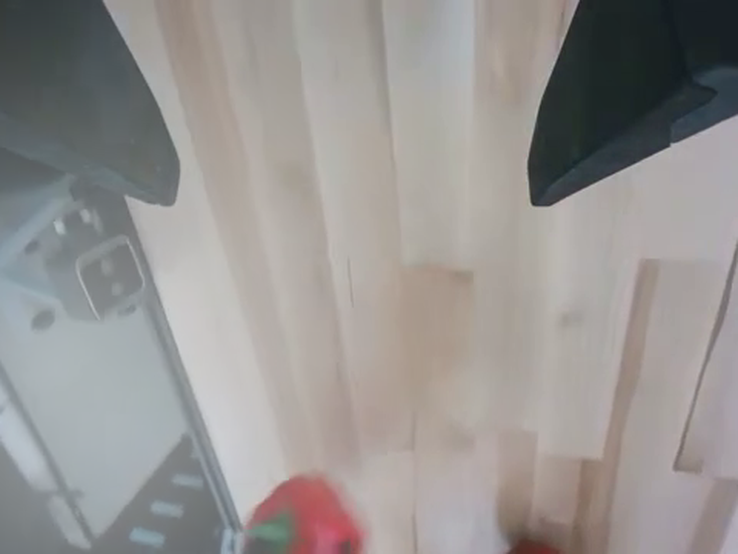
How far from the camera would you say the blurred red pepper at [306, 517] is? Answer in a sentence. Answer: The distance between the lens and the blurred red pepper at [306, 517] is 11.9 inches.
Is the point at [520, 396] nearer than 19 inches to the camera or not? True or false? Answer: True.
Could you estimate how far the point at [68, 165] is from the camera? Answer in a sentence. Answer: The camera depth at the point at [68, 165] is 3.4 inches.
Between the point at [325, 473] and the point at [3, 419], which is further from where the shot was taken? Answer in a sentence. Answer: Comparing how far the point at [3, 419] and the point at [325, 473] are from the camera, the farther is the point at [3, 419].
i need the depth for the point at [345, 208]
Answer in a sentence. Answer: From where the picture was taken, the point at [345, 208] is about 11.6 inches away.
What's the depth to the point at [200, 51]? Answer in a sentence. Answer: In this image, the depth of the point at [200, 51] is roughly 10.7 inches.
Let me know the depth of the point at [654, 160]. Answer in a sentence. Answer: In this image, the depth of the point at [654, 160] is roughly 9.1 inches.
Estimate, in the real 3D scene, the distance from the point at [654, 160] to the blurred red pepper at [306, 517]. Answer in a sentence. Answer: Going straight from the point at [654, 160] to the blurred red pepper at [306, 517] covers 10.9 inches.
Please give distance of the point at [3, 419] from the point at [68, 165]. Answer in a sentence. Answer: Going straight from the point at [3, 419] to the point at [68, 165] covers 106.5 inches.
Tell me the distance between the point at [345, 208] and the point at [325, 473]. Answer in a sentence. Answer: As the crow flies, the point at [345, 208] to the point at [325, 473] is 9.7 inches.
